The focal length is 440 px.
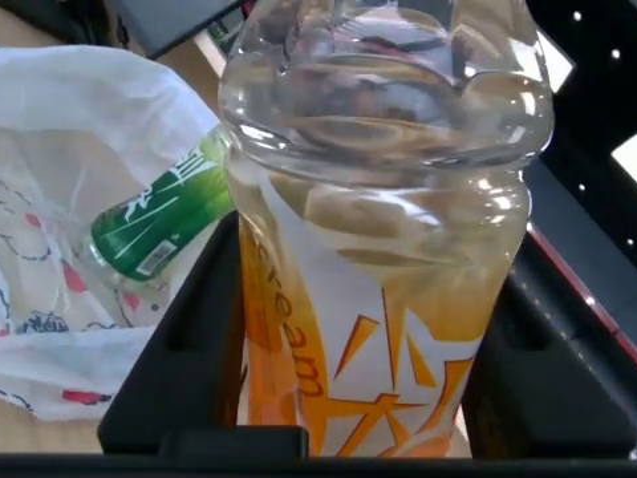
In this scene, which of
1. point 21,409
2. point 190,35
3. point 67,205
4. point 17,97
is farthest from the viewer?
point 190,35

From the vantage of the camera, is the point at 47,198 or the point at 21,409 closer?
the point at 21,409

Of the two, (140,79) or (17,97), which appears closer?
(17,97)

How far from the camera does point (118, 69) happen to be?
37.7 centimetres

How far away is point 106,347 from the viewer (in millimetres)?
279

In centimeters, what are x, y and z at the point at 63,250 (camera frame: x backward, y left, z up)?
(-33.2, 19.8, -0.9)

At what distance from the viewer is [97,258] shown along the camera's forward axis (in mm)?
354

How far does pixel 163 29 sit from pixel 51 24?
0.583 ft

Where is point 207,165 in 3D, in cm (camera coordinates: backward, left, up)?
(-34.0, 8.7, 5.8)

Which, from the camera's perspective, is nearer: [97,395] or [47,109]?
[97,395]

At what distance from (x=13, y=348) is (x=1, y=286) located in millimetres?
52

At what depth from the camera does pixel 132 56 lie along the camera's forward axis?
1.241 feet

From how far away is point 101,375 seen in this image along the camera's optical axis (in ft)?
0.86

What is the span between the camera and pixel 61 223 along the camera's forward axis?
1.162 ft

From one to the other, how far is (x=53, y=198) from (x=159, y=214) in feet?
0.33

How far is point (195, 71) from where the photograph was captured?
63.7 cm

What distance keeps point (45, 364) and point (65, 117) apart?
242 mm

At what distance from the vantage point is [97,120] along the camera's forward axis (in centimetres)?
41.1

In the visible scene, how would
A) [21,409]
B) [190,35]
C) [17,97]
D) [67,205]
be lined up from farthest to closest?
[190,35] → [67,205] → [17,97] → [21,409]

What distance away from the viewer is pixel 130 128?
0.43 m

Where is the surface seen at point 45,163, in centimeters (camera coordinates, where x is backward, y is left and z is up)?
(-37.9, 24.1, 6.6)

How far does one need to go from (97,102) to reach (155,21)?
0.23 meters

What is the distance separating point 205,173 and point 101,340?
14.3cm
